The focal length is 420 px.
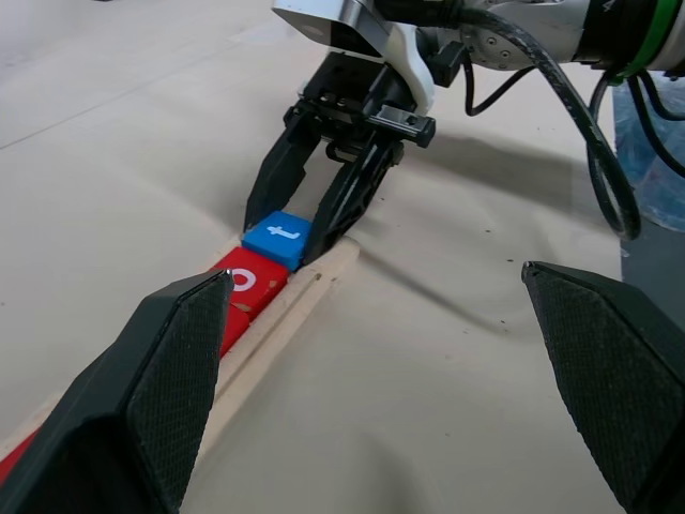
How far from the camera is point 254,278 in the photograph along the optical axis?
0.193 metres

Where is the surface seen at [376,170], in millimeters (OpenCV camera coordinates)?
(16, -44, 215)

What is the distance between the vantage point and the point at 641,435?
0.063 m

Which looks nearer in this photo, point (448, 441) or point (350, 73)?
point (448, 441)

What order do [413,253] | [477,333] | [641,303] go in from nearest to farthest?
[641,303]
[477,333]
[413,253]

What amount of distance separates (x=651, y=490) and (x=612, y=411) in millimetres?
12

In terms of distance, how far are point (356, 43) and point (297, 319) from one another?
12.8cm

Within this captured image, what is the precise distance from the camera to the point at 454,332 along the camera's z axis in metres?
0.190

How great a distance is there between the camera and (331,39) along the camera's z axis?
0.198 metres

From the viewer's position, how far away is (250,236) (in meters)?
0.209

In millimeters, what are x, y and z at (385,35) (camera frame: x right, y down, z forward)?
(19, -100, 189)

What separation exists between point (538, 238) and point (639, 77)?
4.70 inches

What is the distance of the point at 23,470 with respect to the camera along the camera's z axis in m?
0.049

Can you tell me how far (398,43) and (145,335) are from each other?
182 mm

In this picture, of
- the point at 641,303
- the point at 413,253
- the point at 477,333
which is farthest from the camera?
the point at 413,253

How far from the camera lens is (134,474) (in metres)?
0.061

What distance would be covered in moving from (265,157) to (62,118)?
0.193 meters

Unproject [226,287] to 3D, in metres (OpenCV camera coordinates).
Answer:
(-0.028, 0.007, 0.099)

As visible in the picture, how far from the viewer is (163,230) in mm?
227

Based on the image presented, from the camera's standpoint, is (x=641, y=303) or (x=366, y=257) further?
(x=366, y=257)

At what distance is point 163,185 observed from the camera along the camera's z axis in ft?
0.837

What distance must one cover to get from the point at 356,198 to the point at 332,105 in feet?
0.164

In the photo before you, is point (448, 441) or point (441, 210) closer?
point (448, 441)
